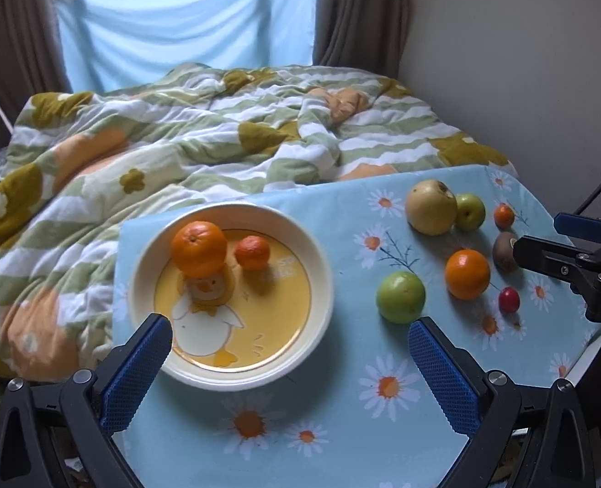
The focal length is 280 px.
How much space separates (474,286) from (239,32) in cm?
146.3

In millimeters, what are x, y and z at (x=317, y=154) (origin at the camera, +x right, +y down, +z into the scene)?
(38, -197, 602)

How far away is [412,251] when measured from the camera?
1.084 feet

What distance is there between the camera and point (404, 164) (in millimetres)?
669

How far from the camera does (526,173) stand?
73.3 cm

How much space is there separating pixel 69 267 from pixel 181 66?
0.99 meters

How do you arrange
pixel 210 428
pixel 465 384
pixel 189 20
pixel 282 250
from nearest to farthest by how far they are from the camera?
pixel 465 384, pixel 210 428, pixel 282 250, pixel 189 20

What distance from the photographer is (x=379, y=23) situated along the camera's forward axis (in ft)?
3.55

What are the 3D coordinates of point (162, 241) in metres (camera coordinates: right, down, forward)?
(-0.147, -0.002, 0.276)

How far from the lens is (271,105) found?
2.835 ft

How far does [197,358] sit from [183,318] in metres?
0.04

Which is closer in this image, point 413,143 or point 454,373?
point 454,373

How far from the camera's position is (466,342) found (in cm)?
26.2

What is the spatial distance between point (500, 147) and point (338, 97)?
643mm

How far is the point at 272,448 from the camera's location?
196 mm

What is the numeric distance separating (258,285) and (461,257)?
0.734ft

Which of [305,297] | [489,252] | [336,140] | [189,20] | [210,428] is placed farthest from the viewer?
[189,20]

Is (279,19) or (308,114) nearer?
(308,114)

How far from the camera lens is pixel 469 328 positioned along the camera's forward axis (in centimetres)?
27.1

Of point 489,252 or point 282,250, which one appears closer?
point 282,250

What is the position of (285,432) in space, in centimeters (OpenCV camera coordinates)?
(-1.2, 16.5, 20.6)

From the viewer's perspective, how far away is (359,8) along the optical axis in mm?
988

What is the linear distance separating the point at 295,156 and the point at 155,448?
1.861 ft
